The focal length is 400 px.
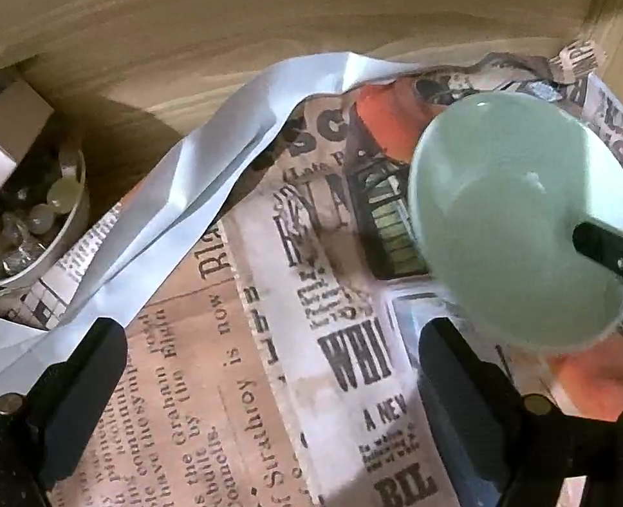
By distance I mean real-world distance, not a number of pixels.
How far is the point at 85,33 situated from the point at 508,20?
29.7cm

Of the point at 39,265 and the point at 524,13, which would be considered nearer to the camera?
the point at 39,265

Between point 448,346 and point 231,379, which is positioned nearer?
point 448,346

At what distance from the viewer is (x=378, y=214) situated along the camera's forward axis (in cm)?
22.9

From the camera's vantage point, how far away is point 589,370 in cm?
18.3

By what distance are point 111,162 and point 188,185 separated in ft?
0.249

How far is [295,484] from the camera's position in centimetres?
16.3

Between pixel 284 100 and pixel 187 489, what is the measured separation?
23.7 cm

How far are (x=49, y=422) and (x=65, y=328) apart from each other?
0.150 metres

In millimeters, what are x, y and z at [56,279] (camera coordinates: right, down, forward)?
(-138, 17, 183)

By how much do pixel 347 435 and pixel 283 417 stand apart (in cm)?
3.2

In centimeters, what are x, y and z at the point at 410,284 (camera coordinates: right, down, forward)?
(5.4, 1.7, 21.1)

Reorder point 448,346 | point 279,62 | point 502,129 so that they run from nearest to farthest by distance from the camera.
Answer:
point 448,346 < point 502,129 < point 279,62

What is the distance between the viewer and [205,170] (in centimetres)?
21.5

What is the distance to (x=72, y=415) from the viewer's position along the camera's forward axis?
72mm

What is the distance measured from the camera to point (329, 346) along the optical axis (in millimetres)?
196

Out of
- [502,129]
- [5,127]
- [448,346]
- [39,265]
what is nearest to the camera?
[448,346]

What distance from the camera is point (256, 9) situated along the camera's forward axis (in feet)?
0.633

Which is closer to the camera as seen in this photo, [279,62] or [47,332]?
[47,332]

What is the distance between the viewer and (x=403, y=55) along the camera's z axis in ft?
0.821

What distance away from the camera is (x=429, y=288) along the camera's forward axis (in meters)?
0.210

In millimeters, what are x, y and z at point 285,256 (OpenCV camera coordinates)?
(-14, 2, 217)

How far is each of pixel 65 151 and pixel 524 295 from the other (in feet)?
0.891
